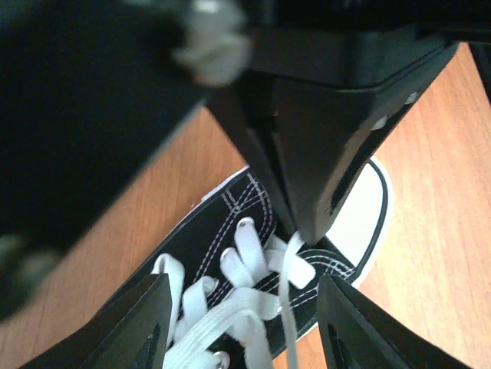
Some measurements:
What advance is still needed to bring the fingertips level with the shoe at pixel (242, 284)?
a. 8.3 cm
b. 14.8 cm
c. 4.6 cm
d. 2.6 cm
d.
